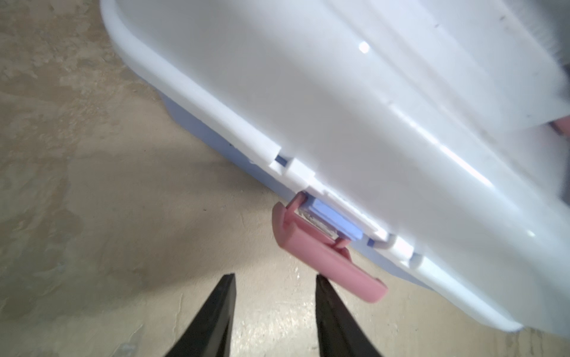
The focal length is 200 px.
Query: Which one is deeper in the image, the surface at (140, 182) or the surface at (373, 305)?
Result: Between the surface at (373, 305) and the surface at (140, 182), the more distant from the lens is the surface at (373, 305).
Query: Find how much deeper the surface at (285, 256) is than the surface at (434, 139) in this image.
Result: The distance from the camera to the surface at (285, 256) exceeds that to the surface at (434, 139) by 11.0 cm.
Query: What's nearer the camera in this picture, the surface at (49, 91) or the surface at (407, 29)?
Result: Of the surface at (49, 91) and the surface at (407, 29), nearest the camera position is the surface at (407, 29).
